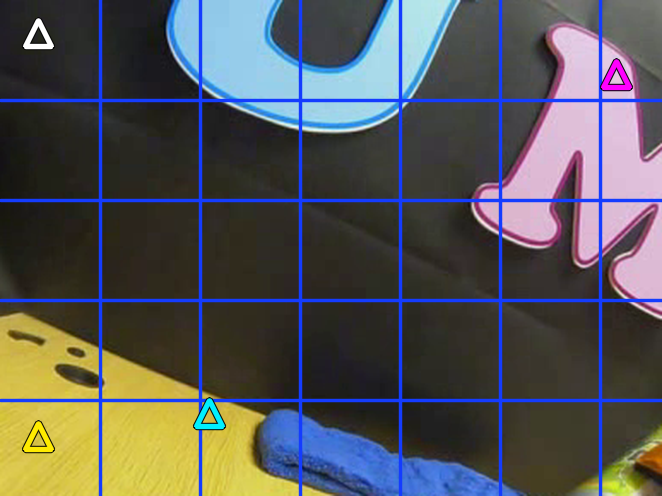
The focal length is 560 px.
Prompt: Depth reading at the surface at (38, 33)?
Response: About 56.0 centimetres from the camera.

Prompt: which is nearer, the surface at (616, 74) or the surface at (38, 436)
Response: The closer one is the surface at (38, 436).

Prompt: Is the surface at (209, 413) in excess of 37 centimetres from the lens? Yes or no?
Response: yes

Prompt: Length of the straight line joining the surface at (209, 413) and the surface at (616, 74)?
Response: Close to 72.0 centimetres.

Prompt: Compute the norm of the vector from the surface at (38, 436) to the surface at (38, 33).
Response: Roughly 52.5 centimetres in a straight line.

